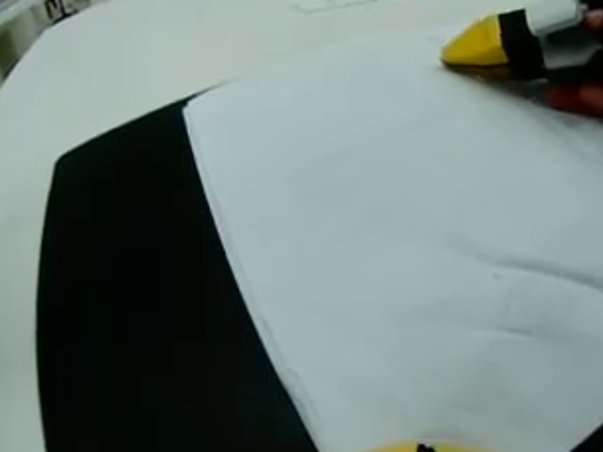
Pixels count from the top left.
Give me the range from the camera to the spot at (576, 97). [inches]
It's 7.8 in away.
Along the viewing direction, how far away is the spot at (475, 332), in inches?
Close to 5.2 in.
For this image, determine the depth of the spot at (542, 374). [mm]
It's about 116 mm away.
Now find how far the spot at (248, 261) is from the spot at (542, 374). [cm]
Approximately 12.4 cm.
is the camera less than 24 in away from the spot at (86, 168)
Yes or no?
yes
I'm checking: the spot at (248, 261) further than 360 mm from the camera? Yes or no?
no
